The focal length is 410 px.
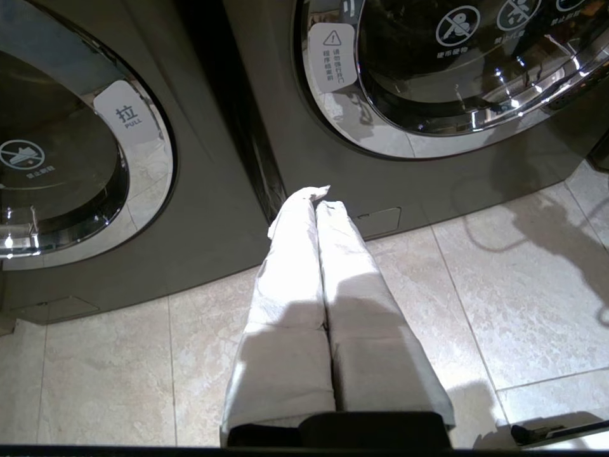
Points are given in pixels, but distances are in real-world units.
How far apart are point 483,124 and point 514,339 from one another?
1.540 feet

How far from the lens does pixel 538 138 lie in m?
0.82

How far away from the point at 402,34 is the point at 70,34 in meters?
0.39

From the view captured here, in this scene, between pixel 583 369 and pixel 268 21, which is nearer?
pixel 268 21

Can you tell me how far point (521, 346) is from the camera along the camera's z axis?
0.88 m

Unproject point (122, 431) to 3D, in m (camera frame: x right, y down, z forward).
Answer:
(-0.425, 0.475, 0.927)

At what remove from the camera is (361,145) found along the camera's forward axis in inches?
26.87

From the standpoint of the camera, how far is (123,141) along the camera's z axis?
21.96 inches

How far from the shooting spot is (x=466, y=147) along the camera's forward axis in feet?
2.45

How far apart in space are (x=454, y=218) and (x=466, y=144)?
0.33 m

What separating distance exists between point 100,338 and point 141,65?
81.5 cm

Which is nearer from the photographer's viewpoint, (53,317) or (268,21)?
(268,21)

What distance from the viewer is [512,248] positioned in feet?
3.23

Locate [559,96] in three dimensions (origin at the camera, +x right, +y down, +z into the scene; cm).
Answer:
(40.4, -21.0, 68.4)

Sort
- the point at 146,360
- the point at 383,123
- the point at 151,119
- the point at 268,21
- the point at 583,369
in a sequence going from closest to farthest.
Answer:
the point at 268,21
the point at 151,119
the point at 383,123
the point at 583,369
the point at 146,360

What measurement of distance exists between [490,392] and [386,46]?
27.51 inches

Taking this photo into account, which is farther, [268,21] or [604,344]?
[604,344]

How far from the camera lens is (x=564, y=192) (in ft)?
3.38

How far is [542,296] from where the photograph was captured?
924 millimetres

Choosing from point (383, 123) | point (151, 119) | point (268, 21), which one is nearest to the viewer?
point (268, 21)

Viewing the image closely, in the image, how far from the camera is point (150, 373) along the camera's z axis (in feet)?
3.22

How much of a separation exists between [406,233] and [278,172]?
0.42m

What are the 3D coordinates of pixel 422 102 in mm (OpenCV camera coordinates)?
(180, -195, 654)
